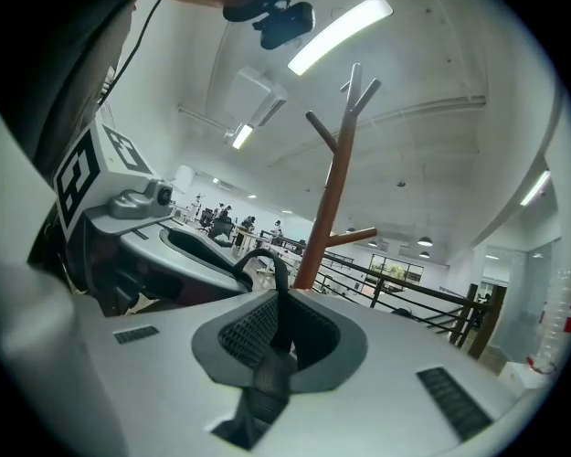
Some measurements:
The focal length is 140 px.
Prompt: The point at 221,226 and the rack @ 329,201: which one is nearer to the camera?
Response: The rack @ 329,201.

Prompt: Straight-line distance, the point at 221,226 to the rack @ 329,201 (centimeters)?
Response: 341.5 centimeters.

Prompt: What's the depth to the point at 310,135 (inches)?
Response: 107.4 inches.

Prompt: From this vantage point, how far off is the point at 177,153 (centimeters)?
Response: 301.2 centimeters.

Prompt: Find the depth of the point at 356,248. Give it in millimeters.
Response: 5396 millimeters.

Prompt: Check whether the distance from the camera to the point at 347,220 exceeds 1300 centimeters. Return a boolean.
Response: False

